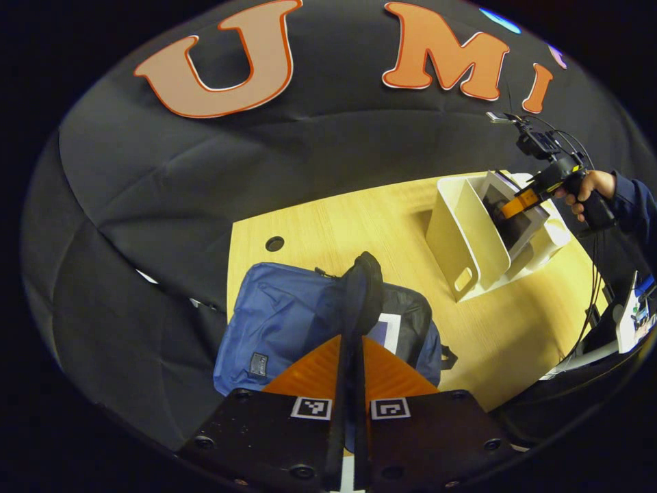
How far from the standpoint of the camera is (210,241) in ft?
2.136

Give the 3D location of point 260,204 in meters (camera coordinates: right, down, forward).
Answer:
(-0.210, -0.147, 0.640)

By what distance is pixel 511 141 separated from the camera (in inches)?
20.53

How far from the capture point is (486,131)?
1.583 ft

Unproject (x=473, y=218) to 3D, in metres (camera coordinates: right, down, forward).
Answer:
(0.350, -0.081, 0.443)

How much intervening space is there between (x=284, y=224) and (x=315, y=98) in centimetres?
42.8

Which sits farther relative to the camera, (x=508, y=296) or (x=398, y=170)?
(x=398, y=170)

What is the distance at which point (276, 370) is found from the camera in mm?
316

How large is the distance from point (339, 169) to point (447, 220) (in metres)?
0.338

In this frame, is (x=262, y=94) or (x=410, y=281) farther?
(x=410, y=281)

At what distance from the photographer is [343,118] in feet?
1.390

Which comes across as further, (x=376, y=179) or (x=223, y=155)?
(x=376, y=179)

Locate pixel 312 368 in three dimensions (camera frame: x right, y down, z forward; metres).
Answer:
(-0.010, 0.072, 0.097)

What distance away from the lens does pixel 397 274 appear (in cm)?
51.3

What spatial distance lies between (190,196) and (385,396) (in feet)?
2.051

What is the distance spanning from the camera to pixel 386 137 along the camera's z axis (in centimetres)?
49.7

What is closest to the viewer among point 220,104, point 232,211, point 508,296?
point 220,104

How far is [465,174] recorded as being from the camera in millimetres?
683

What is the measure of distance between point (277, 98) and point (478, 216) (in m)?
0.532

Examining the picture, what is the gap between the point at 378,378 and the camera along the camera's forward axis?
8.6cm

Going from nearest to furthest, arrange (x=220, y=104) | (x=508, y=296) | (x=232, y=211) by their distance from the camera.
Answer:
1. (x=220, y=104)
2. (x=508, y=296)
3. (x=232, y=211)

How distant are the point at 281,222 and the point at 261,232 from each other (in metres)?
0.073

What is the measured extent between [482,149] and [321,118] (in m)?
0.588
